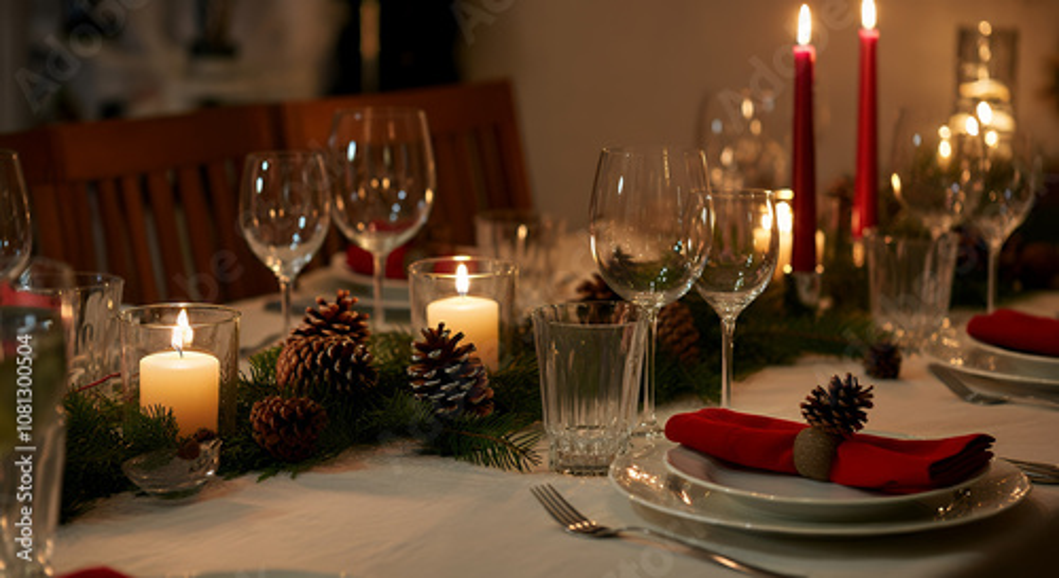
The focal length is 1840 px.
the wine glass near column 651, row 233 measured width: 0.09 metres
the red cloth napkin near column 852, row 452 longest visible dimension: 0.21 metres
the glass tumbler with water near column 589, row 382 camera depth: 1.30 metres
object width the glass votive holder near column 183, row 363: 0.10 metres
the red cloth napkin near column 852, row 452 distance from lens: 1.23 metres
